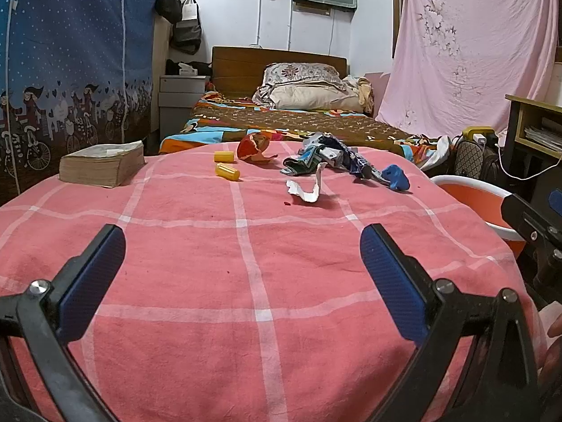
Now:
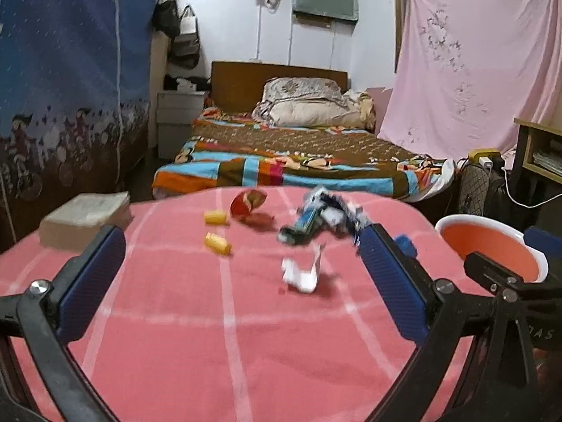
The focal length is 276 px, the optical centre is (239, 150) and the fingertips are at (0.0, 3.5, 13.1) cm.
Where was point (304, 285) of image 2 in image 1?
[307, 198]
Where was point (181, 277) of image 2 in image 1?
[195, 194]
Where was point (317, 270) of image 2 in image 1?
[319, 188]
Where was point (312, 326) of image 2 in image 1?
[317, 228]
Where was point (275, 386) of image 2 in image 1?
[287, 272]
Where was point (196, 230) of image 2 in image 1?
[207, 165]
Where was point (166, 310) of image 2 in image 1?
[182, 217]
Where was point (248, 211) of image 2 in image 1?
[254, 150]
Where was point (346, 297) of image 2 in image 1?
[347, 210]
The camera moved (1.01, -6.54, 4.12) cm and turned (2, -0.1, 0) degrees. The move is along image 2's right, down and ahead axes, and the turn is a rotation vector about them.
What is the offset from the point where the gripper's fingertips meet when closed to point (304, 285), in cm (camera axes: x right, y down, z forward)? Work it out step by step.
Same point in image 1: (307, 198)
Lens distortion: too large to triangulate
Depth ~ 22.4 cm
Right of the camera ~ 5.9 cm
Down from the camera ~ 12.2 cm
Offset = (right, down, depth) - fingertips = (5.9, 12.2, 22.4) - (0.0, 3.5, 13.1) = (5.9, 8.7, 9.3) cm
Between the fingers? no
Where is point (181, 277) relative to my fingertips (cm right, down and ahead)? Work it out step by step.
Same point in image 1: (195, 194)
Lens distortion: too large to triangulate
Depth ~ 24.0 cm
Right of the camera ~ -5.6 cm
Down from the camera ~ 12.1 cm
Offset = (right, down, depth) - fingertips = (-5.6, 12.1, 24.0) - (0.0, 3.5, 13.1) = (-5.6, 8.6, 10.9) cm
Between the fingers? no
